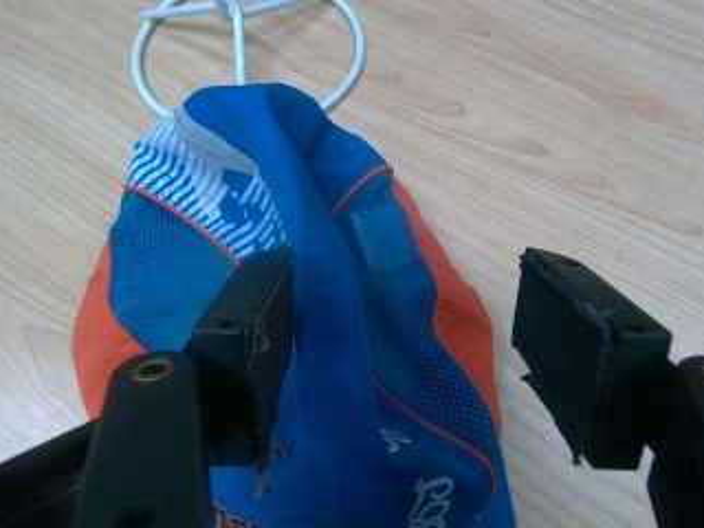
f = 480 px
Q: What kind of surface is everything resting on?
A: A light wood-grain surface
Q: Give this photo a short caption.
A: Gripper over blue and orange fabric item
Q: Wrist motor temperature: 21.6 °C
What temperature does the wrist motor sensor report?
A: 21.6 °C
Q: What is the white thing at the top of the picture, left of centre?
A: It is a looped white cord.
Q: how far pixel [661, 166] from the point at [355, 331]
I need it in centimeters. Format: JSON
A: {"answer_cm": 21.8}
